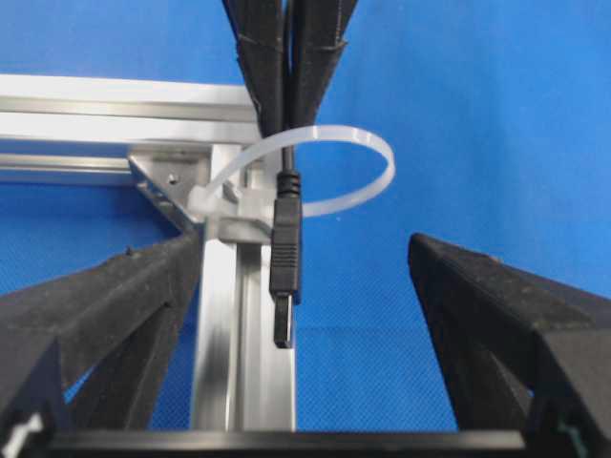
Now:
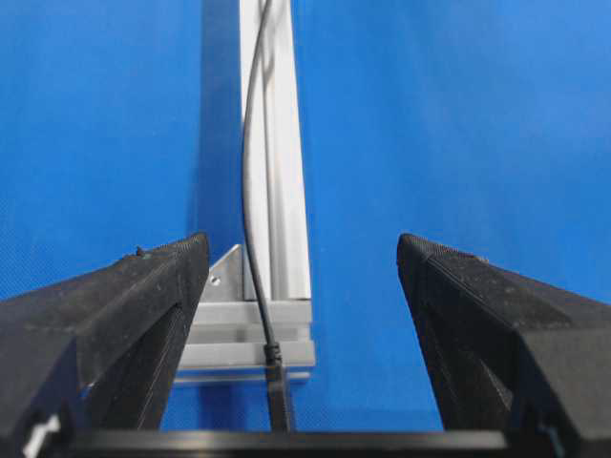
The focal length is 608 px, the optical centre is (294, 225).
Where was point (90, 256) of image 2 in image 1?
out of view
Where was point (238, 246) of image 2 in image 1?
out of view
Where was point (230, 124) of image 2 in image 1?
out of view
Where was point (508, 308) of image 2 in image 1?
on the gripper
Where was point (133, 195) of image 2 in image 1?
out of view
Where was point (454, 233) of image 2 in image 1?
out of view
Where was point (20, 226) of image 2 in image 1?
out of view
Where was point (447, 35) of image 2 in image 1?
out of view
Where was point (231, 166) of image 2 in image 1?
out of view
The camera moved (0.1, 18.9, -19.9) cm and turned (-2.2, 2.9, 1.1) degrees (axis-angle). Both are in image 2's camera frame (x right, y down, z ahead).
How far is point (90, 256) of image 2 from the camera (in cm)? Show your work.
Same point in image 1: out of view, so can't triangulate
Estimated depth ≈ 30.2 cm
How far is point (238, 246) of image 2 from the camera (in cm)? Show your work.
Same point in image 1: out of view, so can't triangulate
Estimated depth ≈ 28.8 cm
